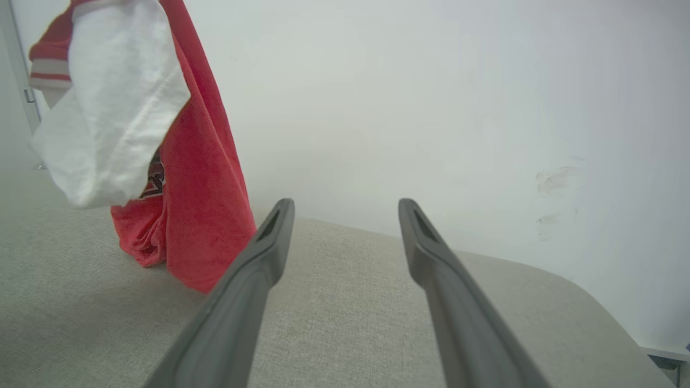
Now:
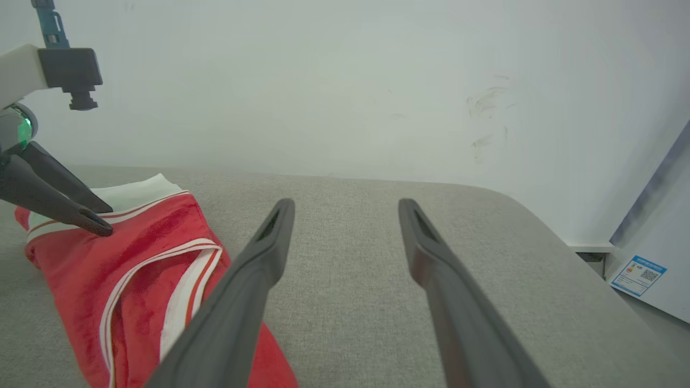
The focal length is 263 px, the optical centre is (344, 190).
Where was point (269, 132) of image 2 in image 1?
[332, 182]
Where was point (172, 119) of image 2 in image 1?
[248, 160]
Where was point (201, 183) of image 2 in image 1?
hidden
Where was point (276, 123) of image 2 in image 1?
[341, 175]
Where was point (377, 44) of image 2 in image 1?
[449, 116]
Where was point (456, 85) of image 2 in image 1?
[526, 161]
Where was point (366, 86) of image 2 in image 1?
[433, 152]
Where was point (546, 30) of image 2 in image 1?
[627, 118]
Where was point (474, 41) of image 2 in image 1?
[549, 121]
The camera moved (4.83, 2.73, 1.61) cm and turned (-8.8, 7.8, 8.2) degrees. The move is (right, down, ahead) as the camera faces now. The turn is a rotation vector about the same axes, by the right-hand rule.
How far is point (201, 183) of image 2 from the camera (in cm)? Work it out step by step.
In image 1: hidden, so can't triangulate
Depth by eye ≈ 38.3 cm
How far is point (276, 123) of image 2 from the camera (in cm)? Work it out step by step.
In image 1: (341, 175)
Lens distortion: small
Corrected for the turn = (341, 175) rotated by (8.8, -7.8, -8.2) degrees = (299, 137)
Shift in x = 299 − 276 = 23 px
Pixels from centre = 299 − 344 = -45 px
Depth = (focal length × move right − pixels from centre × move ahead) ÷ shift = (263 × 4.83 − (-45) × 1.61) ÷ 23 = (1270.29 − (-72.45)) ÷ 23 = 1342.74 ÷ 23 = 58.4 cm
